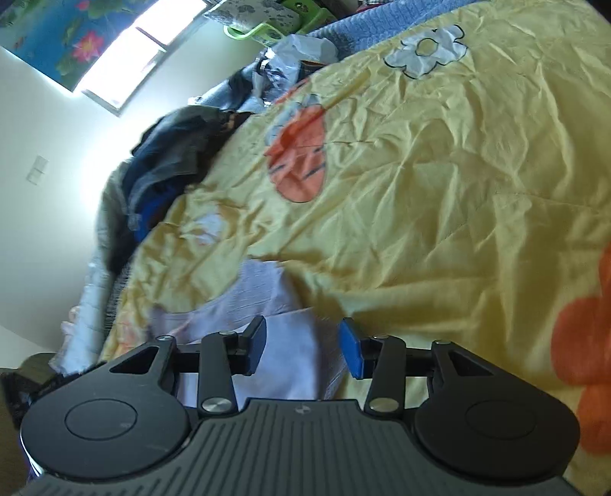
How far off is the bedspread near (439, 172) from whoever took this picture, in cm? 15.7
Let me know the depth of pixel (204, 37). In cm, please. 144.3
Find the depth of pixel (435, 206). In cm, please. 15.0
